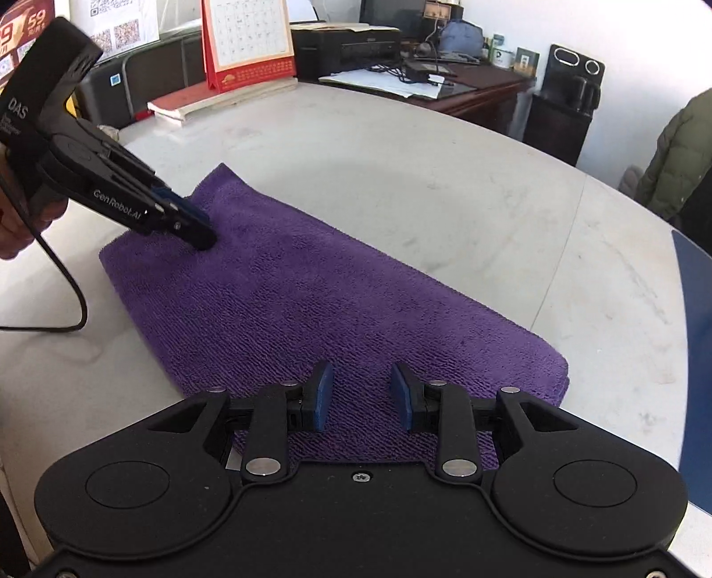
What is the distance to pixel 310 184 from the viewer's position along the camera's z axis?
0.31 meters

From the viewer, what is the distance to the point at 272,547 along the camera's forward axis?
0.124ft

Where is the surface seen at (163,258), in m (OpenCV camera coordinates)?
(-0.154, -0.028, 0.225)

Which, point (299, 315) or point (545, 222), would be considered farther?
point (545, 222)

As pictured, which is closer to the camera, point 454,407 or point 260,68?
point 454,407

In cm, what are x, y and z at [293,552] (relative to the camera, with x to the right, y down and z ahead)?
(-1.0, 3.8, 3.7)

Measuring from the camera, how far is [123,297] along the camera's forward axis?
7.83 inches

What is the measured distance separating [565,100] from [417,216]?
5.415 ft

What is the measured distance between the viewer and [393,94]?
0.65 metres

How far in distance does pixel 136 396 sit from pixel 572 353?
0.28 metres

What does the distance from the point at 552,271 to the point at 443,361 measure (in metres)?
0.14

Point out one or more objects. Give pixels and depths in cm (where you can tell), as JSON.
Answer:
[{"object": "cable", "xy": [76, 289]}, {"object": "purple towel", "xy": [312, 303], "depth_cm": 19.9}, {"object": "red desk calendar", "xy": [249, 45], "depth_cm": 47.8}]

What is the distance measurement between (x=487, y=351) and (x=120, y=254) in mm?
286

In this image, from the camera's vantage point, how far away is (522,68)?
4.221ft

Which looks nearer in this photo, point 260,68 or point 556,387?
point 556,387

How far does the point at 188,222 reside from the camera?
0.21 meters

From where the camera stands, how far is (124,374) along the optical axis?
165mm

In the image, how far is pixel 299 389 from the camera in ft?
0.32
